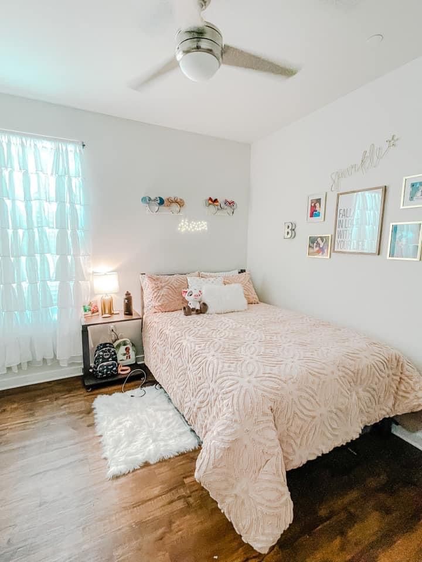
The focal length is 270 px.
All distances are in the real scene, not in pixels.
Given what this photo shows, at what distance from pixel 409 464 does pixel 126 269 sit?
2849 mm

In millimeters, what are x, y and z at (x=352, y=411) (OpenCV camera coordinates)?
(804, 744, 1561)

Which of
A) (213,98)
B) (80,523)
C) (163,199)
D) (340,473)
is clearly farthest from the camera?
(163,199)

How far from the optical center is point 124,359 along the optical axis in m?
2.90

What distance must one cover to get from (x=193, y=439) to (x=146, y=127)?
2.99 metres

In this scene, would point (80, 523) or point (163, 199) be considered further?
point (163, 199)

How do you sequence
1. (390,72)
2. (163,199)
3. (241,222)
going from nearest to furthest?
(390,72) → (163,199) → (241,222)

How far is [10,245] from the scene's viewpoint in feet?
7.87

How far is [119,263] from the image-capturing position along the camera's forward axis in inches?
117

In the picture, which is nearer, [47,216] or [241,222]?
[47,216]

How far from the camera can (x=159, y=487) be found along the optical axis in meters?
1.56

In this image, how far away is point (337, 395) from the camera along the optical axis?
4.90ft

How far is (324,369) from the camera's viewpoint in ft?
4.92

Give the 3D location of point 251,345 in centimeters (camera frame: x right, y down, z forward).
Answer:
(27, 43, 180)

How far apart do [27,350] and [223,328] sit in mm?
1870

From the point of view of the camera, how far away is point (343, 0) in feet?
4.62

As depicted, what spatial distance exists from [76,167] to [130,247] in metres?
0.92

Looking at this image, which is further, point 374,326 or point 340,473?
point 374,326

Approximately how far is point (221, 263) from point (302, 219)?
3.82 feet

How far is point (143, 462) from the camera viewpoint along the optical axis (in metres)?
1.72

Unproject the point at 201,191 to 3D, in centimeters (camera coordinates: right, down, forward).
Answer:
(-12, -109, 332)

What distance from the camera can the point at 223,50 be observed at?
135 centimetres

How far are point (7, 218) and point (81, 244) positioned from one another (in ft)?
2.00
